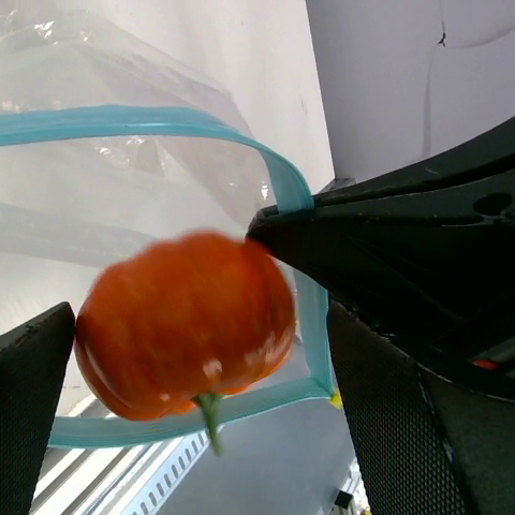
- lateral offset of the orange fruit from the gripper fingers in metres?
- 0.004m left
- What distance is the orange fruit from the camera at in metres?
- 0.124m
